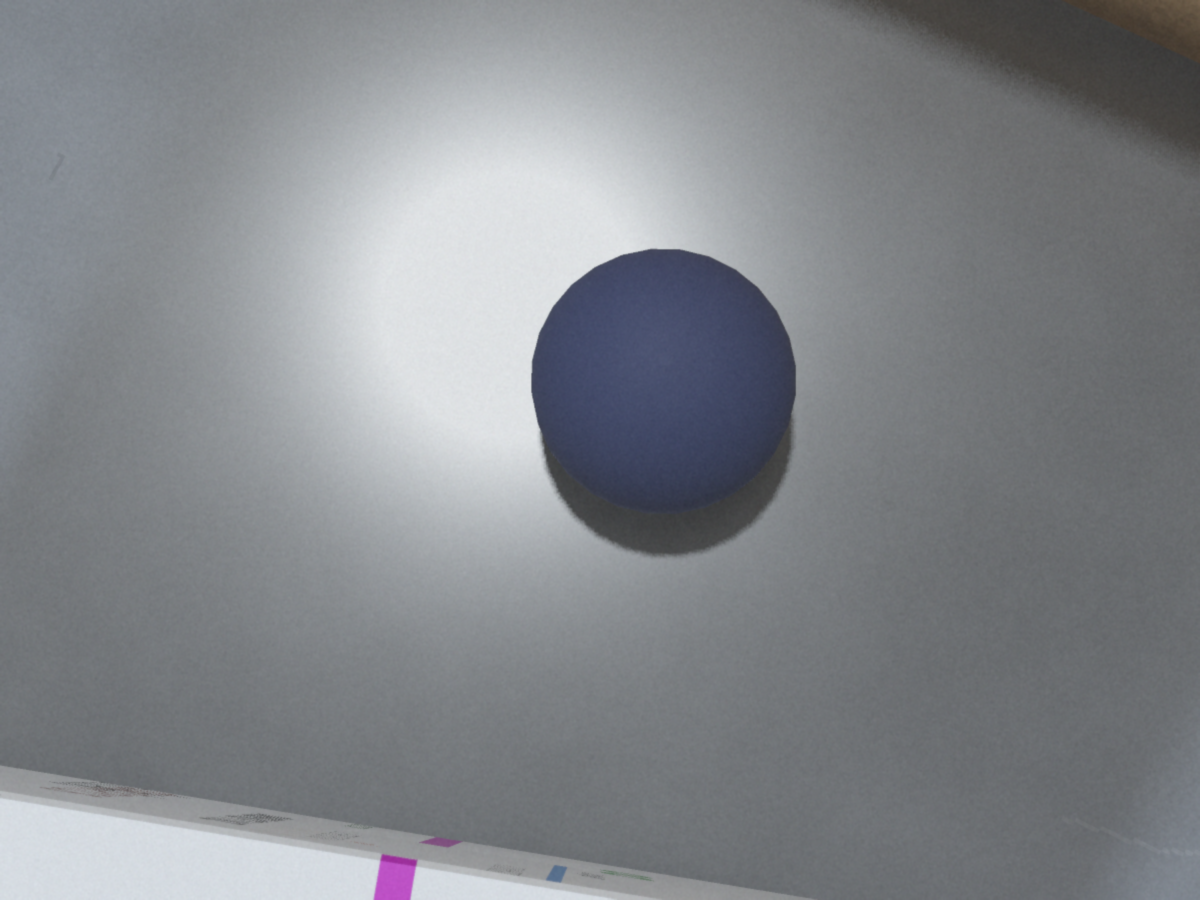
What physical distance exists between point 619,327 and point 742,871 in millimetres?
89

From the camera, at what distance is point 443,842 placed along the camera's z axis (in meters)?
0.36

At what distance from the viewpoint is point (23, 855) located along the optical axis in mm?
285

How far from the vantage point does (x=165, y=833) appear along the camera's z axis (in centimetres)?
28.5

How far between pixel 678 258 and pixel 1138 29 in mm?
91

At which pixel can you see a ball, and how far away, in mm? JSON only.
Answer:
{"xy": [663, 381], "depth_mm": 350}

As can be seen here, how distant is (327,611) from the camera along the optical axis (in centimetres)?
38.5

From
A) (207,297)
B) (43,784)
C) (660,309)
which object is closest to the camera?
(43,784)

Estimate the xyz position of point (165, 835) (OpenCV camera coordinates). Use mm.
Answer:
(-50, 45, 285)

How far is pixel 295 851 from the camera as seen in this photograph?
28.5 centimetres

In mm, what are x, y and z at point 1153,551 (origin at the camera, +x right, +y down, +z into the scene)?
(87, 16, 386)

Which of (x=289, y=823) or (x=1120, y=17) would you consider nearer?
(x=289, y=823)

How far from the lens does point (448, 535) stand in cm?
38.7

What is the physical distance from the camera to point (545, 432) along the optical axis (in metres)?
0.36

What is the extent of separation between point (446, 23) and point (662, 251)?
0.204 ft

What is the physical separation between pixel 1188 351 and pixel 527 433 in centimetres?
10.6

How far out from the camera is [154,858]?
285 mm

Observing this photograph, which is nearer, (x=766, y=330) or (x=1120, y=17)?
(x=766, y=330)
